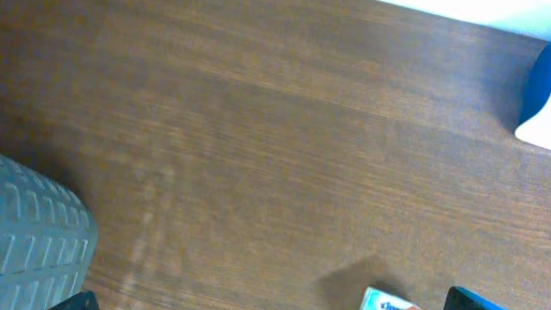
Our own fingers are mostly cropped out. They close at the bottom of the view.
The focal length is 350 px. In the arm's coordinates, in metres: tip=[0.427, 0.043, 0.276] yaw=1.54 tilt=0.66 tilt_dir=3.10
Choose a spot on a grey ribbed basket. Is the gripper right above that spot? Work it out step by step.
Grey ribbed basket: at (14, 227)
Going straight down, the gripper lands at: (270, 270)
Error right in the picture ≈ -0.167 m
Error up in the picture ≈ 0.030 m
Picture right, in the arm's axes = (cos(yaw), sin(yaw)) = (cos(1.54), sin(1.54)) = (0.031, 1.000)
Picture up, in the arm's axes = (-sin(yaw), cos(yaw)) = (-1.000, 0.031)
Move = error right × picture right + error up × picture up = -0.167 × (0.031, 1.000) + 0.030 × (-1.000, 0.031) = (-0.035, -0.166) m
Target = tip + move = (0.427, 0.043) + (-0.035, -0.166) = (0.392, -0.123) m
Length of the move = √((-0.035)² + (-0.166)²) = 0.170 m
Lined up (within 0.02 m)? 0.170 ≥ 0.02, so no
